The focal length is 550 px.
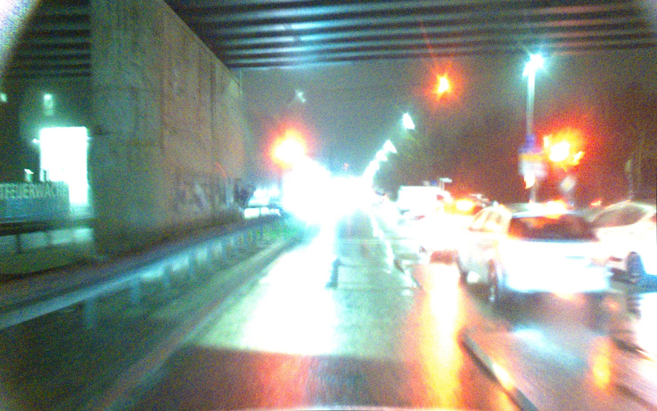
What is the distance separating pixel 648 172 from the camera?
57.9 m

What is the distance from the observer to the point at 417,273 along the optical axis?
1092 cm

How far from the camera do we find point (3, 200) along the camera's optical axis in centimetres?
3754

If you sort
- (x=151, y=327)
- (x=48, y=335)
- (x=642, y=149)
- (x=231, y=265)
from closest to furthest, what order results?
(x=48, y=335)
(x=151, y=327)
(x=231, y=265)
(x=642, y=149)

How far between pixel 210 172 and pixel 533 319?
26.6 feet

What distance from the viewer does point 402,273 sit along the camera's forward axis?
10.8 meters

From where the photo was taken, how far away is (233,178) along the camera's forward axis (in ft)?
51.0

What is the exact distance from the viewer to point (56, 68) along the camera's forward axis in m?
16.8

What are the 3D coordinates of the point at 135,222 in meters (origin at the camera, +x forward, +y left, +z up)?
(9.27, 3.32, -0.33)

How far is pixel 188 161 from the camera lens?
11.2 m

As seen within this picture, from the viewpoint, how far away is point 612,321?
7.12 meters

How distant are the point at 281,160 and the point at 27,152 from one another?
4627 centimetres

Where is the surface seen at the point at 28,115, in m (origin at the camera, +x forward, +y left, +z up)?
(58.52, 32.32, 8.68)

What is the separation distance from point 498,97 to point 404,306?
35.0 meters

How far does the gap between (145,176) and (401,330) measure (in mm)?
5236

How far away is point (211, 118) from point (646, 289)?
9.71m

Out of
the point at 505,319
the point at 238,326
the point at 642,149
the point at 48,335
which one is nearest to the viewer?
the point at 48,335

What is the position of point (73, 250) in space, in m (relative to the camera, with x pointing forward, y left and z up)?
(14.75, 6.95, -1.23)

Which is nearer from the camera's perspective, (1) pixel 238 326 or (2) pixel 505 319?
(1) pixel 238 326

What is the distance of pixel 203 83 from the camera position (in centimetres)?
1252

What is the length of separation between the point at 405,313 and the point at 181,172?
5.46 meters

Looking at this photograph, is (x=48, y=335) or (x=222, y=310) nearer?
(x=48, y=335)

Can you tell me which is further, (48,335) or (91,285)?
(48,335)
